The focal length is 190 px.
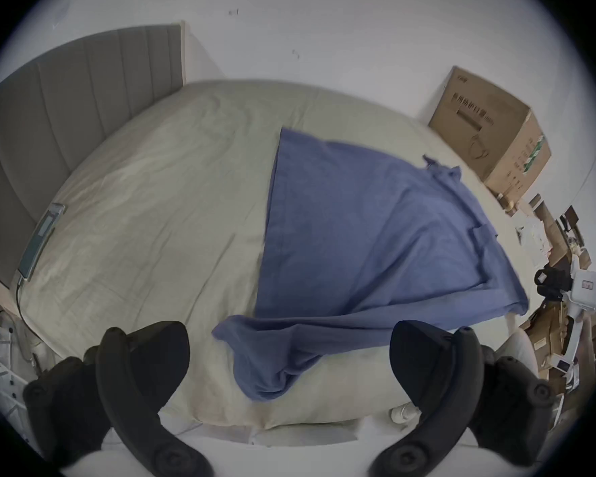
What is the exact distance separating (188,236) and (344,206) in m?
0.216

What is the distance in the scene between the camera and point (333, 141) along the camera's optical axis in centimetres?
38.7

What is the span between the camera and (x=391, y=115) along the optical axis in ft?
2.467

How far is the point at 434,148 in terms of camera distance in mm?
617

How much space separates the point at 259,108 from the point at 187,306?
1.745ft

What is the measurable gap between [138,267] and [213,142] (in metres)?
0.270

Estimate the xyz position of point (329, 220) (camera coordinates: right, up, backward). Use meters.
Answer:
(0.042, 0.025, -0.254)

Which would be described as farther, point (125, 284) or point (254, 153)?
point (254, 153)

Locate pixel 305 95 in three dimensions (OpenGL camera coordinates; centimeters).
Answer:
(3.5, 56.2, -62.0)

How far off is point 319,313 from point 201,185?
23.7 cm

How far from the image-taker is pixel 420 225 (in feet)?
0.912

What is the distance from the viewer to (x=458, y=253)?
264 mm

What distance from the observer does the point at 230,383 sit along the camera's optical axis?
135mm

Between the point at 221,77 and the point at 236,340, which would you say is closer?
the point at 236,340

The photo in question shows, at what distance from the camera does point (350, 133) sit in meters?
0.454

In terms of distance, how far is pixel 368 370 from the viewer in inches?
6.21

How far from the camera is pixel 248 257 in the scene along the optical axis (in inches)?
8.20

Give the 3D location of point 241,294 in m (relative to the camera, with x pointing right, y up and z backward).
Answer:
(-0.057, -0.057, -0.184)

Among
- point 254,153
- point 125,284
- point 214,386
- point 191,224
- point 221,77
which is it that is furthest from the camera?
point 221,77

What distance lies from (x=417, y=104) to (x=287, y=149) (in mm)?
1125

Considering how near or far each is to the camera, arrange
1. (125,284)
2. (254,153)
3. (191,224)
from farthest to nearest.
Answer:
1. (254,153)
2. (191,224)
3. (125,284)

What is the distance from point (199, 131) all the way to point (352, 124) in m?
0.430

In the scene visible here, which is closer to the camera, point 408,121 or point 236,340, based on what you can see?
point 236,340
